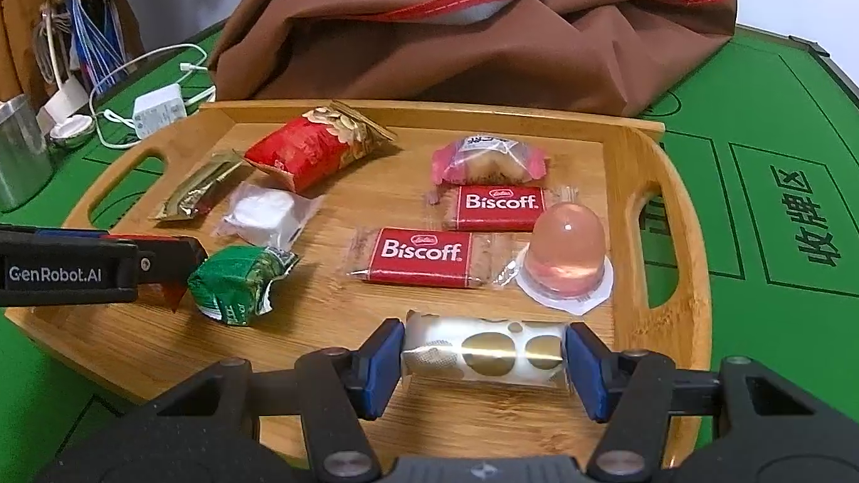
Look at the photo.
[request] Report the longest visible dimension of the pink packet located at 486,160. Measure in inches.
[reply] 2.6 in
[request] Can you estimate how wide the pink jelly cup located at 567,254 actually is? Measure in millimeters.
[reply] 35 mm
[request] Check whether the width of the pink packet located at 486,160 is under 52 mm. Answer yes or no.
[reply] yes
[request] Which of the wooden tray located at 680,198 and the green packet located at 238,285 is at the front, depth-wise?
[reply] the green packet
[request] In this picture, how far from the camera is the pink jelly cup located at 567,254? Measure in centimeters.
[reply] 20.2 cm
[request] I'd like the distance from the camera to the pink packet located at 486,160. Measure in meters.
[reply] 0.260 m
